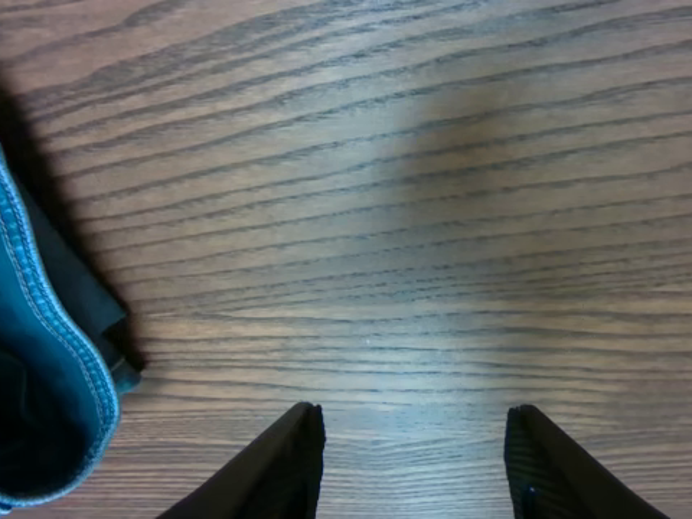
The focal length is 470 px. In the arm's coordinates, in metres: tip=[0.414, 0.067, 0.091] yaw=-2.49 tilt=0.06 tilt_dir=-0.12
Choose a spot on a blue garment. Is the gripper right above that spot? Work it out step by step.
Blue garment: pixel (42, 346)
Going straight down, the gripper lands at: (424, 253)
Error right in the image ≈ -0.151 m
Error up in the image ≈ -0.035 m
Image right, in the arm's axes = (cos(yaw), sin(yaw)) = (cos(-2.49), sin(-2.49)) = (-0.795, -0.606)
Image up, in the arm's axes = (-sin(yaw), cos(yaw)) = (0.606, -0.795)
Move = error right × image right + error up × image up = -0.151 × (-0.795, -0.606) + (-0.035) × (0.606, -0.795) = (0.099, 0.119) m
New position = tip + move = (0.414, 0.067) + (0.099, 0.119) = (0.513, 0.186) m
Length of the move = √(0.099² + 0.119²) = 0.155 m
Lined up (within 0.02 m)? 0.155 ≥ 0.02, so no
